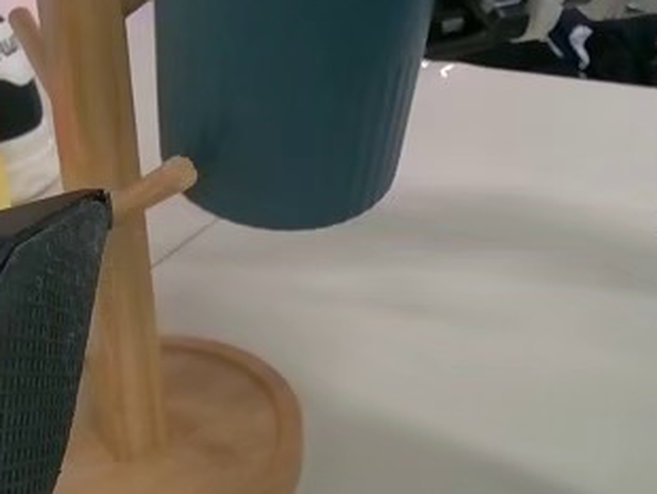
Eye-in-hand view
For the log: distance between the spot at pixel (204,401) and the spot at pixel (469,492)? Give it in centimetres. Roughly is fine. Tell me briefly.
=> About 11 centimetres apart.
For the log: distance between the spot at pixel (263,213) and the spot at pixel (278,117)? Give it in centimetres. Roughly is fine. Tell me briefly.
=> About 3 centimetres apart.
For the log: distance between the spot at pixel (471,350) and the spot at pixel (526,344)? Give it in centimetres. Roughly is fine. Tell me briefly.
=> About 3 centimetres apart.
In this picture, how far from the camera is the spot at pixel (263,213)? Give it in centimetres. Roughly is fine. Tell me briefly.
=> Looks like 25 centimetres.
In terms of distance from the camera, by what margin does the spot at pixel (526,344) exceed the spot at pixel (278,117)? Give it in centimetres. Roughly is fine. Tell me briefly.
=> by 17 centimetres
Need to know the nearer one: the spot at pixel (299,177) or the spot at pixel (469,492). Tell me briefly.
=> The spot at pixel (299,177), it seems.
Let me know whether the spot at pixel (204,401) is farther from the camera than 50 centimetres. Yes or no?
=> No
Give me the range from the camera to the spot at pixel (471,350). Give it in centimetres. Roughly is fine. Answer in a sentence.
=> I'd estimate 39 centimetres.
